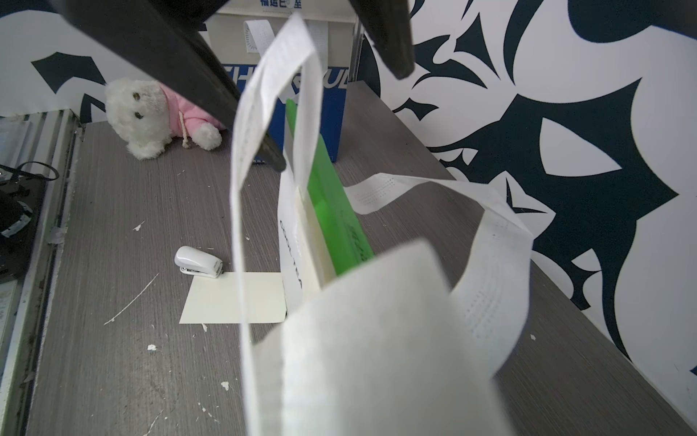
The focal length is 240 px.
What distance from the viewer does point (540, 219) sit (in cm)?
41.6

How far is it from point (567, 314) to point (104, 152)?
0.865 meters

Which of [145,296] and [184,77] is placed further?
[145,296]

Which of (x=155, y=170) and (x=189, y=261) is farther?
(x=155, y=170)

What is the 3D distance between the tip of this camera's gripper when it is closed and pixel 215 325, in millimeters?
289

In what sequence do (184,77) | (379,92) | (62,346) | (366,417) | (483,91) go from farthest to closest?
(379,92) > (483,91) > (62,346) > (184,77) > (366,417)

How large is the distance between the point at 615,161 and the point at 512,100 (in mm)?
161

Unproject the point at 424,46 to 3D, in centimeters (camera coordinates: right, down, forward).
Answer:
(19.4, -35.2, 53.0)

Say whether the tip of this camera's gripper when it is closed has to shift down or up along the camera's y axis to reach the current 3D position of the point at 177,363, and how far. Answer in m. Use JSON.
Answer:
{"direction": "down", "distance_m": 0.112}

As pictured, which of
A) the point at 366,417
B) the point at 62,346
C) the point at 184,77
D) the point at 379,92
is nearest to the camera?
the point at 366,417

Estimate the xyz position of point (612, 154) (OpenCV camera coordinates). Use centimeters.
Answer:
(36.8, -8.1, 32.4)

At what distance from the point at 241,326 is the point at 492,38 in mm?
574

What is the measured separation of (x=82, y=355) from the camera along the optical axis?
292 millimetres

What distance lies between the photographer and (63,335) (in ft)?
0.994

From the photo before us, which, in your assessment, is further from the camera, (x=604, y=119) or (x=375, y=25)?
(x=604, y=119)

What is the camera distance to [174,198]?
17.12 inches

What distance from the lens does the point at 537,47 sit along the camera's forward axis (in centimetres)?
36.5

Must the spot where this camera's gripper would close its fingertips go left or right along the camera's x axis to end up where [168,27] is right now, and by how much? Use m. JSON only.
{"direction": "left", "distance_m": 0.052}

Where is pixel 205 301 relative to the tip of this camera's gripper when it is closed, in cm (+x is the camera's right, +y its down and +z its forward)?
(-18.1, 5.5, 24.3)

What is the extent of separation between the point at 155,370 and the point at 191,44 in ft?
1.136

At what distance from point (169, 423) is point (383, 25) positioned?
1.248ft

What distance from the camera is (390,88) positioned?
65.2 centimetres

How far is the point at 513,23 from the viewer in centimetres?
38.2

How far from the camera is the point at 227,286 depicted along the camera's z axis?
0.353 m

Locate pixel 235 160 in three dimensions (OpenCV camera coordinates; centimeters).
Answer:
(-3.2, -1.8, 7.8)

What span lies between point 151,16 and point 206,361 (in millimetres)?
332

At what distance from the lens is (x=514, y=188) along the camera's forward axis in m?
0.441
